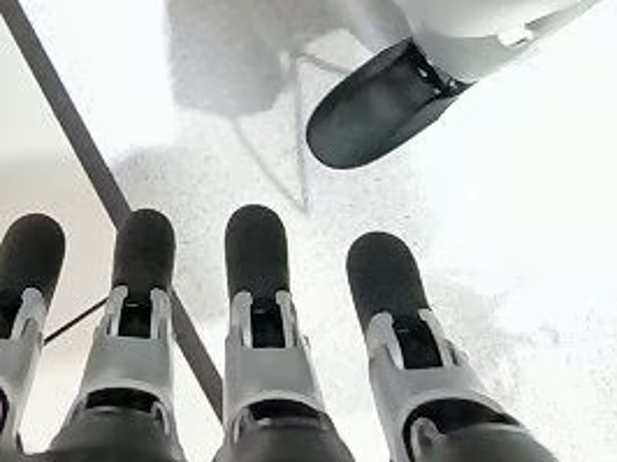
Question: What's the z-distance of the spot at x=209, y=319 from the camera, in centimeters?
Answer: Approximately 58.1 centimeters.

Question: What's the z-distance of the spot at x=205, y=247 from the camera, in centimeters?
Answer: Approximately 57.8 centimeters.

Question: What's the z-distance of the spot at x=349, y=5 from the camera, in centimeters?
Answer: Approximately 54.8 centimeters.

